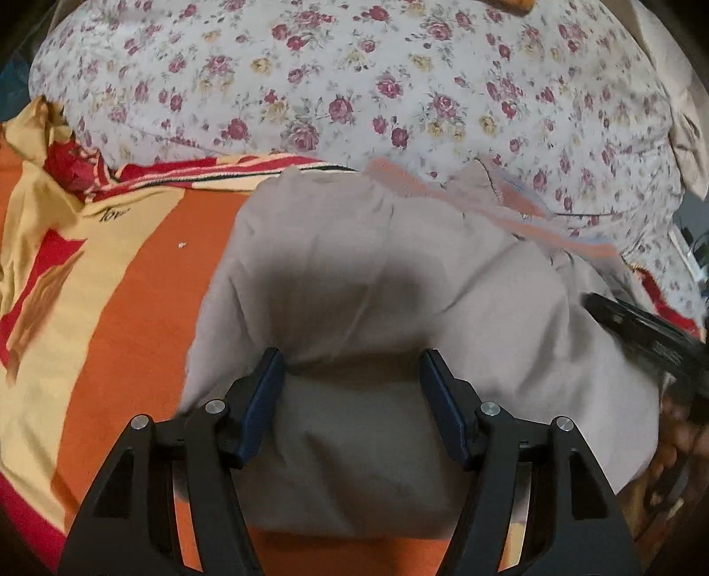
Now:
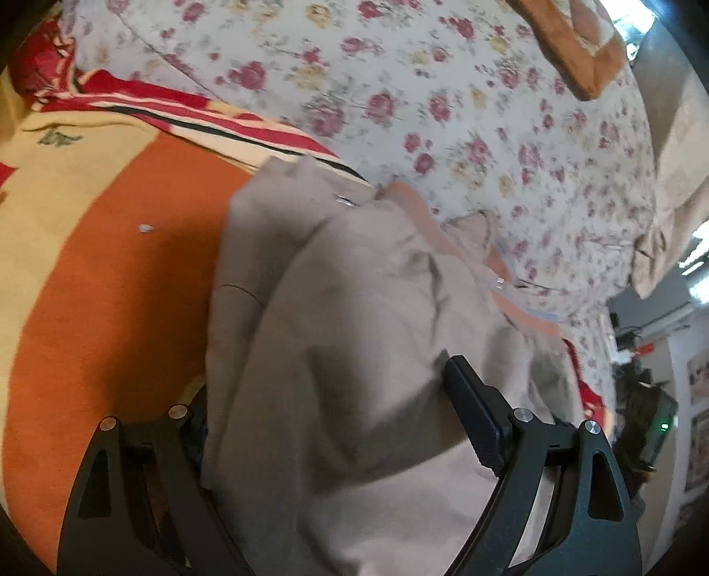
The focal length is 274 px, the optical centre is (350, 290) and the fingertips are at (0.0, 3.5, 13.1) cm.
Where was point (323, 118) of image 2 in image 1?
[302, 137]
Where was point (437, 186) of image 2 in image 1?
[423, 151]
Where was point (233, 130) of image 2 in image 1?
[239, 172]
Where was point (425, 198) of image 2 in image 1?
[413, 166]
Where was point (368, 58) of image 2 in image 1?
[312, 78]
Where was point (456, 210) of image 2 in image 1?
[452, 166]
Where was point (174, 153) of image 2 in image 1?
[199, 199]
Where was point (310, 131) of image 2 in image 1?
[297, 151]
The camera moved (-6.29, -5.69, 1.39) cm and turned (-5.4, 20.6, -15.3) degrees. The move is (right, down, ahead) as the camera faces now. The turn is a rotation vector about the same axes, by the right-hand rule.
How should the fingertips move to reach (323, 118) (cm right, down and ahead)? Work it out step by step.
In image 1: (302, 137)
Lens distortion: noticeable, but triangulation still works here
Corrected for the turn = (302, 137) rotated by (5.4, -20.6, 15.3) degrees = (240, 57)
Shift in x = 240 - 323 = -83 px
Pixels from centre = 240 - 350 = -110 px
Depth = (focal length × move right - pixels from centre × move ahead) / shift = (274 × (-6.29) - (-110) × 1.39) / (-83) = (-1723.46 - (-152.9)) / (-83) = -1570.56 / (-83) = 18.9 cm
Right of the camera ≈ -2.2 cm
Down from the camera ≈ -13.9 cm
Offset = (right, down, depth) - fingertips = (-2.2, -13.9, 18.9) - (0.0, 3.5, 13.1) = (-2.2, -17.4, 5.8) cm
Would closing now pinch that exact spot? no
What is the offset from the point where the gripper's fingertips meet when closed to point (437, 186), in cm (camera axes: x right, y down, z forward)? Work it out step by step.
In image 1: (423, 151)
Lens distortion: too large to triangulate
Estimated depth ≈ 24.9 cm
Right of the camera ≈ 8.6 cm
Down from the camera ≈ -10.4 cm
Offset = (right, down, depth) - fingertips = (8.6, -10.4, 24.9) - (0.0, 3.5, 13.1) = (8.6, -13.9, 11.8) cm
Would closing now pinch that exact spot? no
